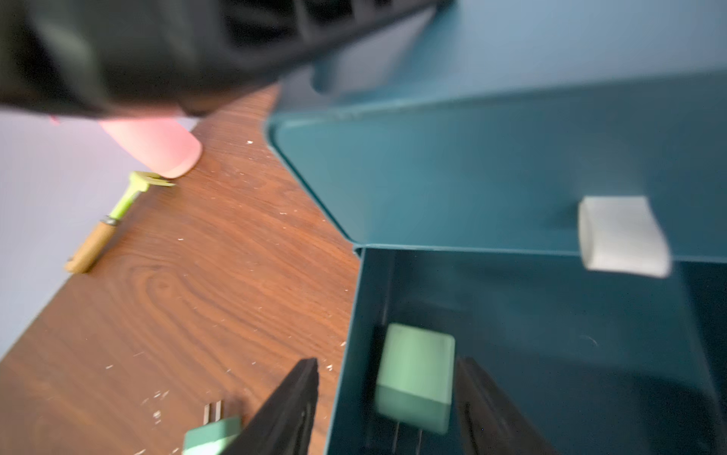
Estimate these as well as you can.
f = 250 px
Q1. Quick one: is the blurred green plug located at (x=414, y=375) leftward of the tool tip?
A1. no

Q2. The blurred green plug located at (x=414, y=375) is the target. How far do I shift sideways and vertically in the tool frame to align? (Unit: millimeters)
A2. Go 22 millimeters right and 40 millimeters down.

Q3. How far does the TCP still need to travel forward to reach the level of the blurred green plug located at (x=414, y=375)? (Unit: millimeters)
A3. Around 28 millimeters forward.

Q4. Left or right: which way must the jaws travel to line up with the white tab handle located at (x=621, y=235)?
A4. Right, I think.

